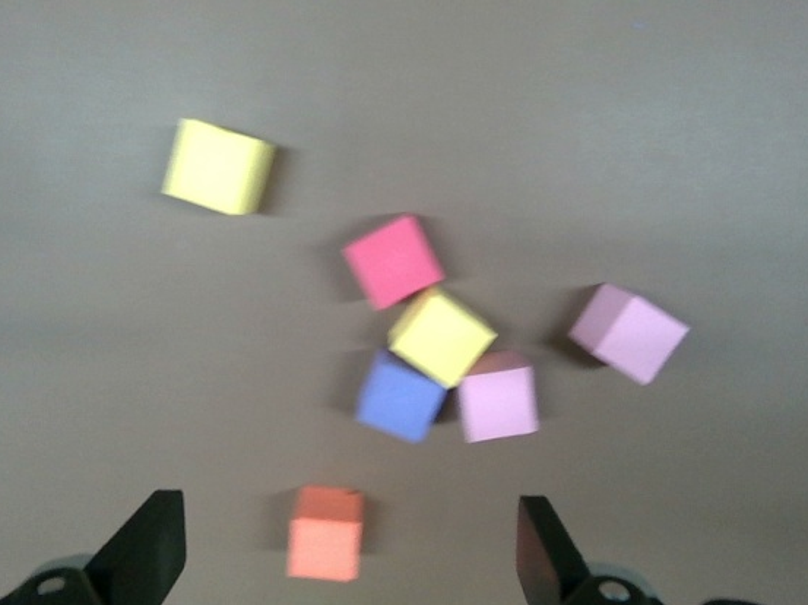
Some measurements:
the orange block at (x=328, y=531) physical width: 69 millimetres
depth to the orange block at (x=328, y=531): 531 millimetres
